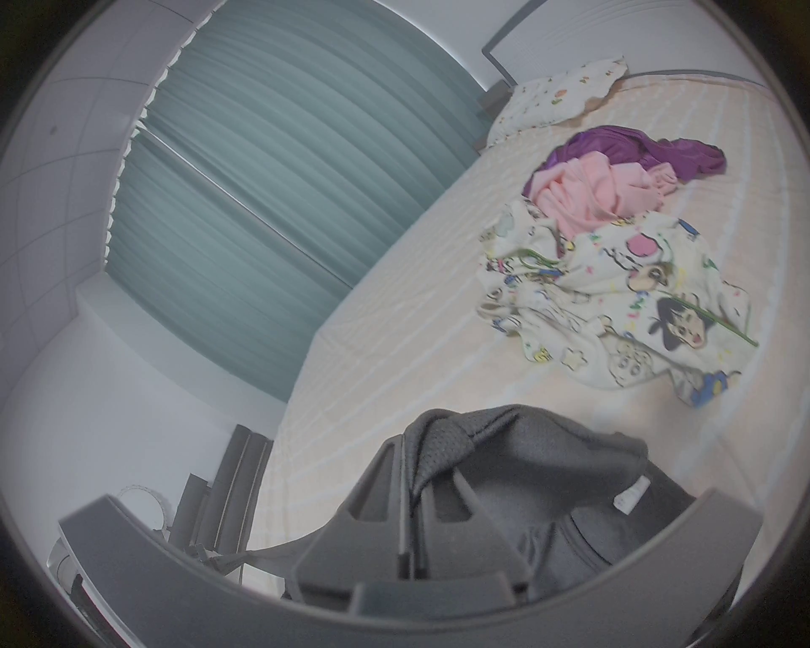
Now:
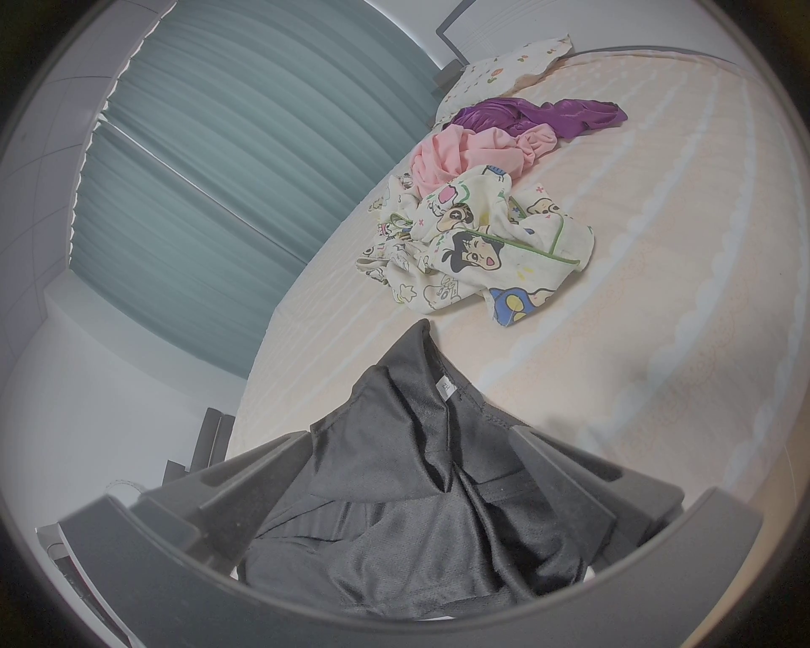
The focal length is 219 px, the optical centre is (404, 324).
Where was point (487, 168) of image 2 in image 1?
[679, 223]
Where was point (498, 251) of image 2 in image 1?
[706, 328]
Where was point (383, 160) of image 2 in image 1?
[431, 184]
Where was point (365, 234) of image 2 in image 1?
[437, 263]
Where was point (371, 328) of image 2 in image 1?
[494, 391]
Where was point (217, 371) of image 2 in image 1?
[250, 388]
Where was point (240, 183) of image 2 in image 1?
[285, 202]
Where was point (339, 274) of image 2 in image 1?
[410, 307]
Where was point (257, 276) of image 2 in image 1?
[299, 297]
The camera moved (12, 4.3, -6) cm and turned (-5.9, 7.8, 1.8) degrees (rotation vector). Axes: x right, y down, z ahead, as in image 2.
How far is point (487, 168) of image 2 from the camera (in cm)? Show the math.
Match in image 1: (679, 223)
Lens distortion: too large to triangulate
Depth ≈ 15.9 cm
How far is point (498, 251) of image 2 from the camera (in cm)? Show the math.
Match in image 1: (706, 328)
Lens distortion: too large to triangulate
Depth ≈ 15.1 cm
